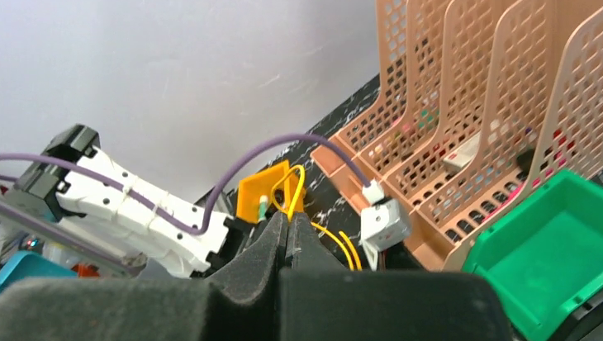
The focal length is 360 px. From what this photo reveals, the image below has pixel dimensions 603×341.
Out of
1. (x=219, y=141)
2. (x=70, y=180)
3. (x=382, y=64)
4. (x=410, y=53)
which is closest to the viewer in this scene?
(x=70, y=180)

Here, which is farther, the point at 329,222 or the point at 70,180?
the point at 329,222

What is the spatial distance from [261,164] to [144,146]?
0.275m

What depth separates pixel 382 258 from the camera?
0.387 meters

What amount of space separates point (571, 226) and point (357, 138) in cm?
37.5

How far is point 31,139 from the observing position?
2.261 feet

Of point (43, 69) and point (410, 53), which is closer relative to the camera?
point (410, 53)

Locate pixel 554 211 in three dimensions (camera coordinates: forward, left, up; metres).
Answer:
(0.471, -0.342, -0.056)

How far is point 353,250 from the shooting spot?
23.53 inches

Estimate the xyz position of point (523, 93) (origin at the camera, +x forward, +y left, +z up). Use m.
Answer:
(0.462, -0.291, 0.101)

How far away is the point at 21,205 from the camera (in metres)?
0.421

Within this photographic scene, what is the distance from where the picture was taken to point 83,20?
0.628 meters

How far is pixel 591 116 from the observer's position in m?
0.414

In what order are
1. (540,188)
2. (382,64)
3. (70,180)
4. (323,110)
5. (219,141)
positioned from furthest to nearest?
(323,110)
(219,141)
(382,64)
(540,188)
(70,180)

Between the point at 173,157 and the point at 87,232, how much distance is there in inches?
10.02

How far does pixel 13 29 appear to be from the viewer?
594 millimetres

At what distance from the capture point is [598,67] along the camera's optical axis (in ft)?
1.190

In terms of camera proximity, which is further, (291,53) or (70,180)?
(291,53)

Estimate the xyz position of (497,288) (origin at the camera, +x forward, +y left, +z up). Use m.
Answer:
(0.430, -0.242, -0.145)

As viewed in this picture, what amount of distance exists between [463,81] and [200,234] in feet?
1.406

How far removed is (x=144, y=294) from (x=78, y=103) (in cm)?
79.0

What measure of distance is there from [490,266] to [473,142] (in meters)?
0.203

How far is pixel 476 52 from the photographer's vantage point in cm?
50.0
